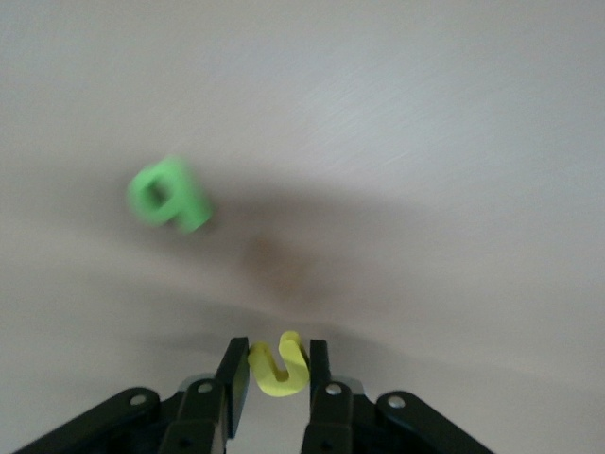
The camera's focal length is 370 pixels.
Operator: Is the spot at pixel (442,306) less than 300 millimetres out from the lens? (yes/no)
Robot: yes
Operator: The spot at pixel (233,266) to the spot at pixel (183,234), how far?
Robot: around 28 millimetres
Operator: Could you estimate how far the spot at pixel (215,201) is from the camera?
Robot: around 171 millimetres
